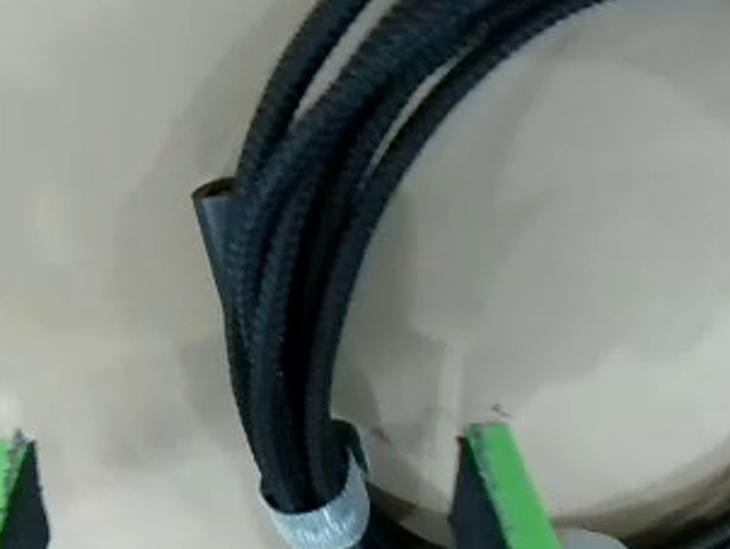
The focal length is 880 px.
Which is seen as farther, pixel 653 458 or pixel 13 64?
pixel 653 458

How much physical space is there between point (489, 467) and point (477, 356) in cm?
2.9

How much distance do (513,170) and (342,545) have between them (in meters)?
0.068

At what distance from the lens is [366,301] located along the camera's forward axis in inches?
5.82

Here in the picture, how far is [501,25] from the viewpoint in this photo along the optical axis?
120 mm

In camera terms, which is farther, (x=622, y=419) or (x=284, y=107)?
(x=622, y=419)

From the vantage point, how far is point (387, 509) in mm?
168

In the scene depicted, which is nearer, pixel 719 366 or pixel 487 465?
pixel 487 465

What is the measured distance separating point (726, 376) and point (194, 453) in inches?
4.12

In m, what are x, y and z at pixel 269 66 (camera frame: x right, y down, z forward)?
(-0.014, -0.031, 0.129)

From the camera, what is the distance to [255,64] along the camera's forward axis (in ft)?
0.423

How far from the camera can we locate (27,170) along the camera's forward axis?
5.16 inches

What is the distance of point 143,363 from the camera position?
14.8cm

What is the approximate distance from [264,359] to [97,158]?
0.041m

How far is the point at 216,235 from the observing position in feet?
0.431

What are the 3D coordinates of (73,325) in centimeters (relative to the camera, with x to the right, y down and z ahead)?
(-4.9, 0.9, 14.3)

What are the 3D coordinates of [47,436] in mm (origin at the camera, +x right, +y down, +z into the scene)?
(-58, 30, 152)

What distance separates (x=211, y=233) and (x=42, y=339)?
1.52 inches

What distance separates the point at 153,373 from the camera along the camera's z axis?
149mm

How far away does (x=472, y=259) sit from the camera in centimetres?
14.7
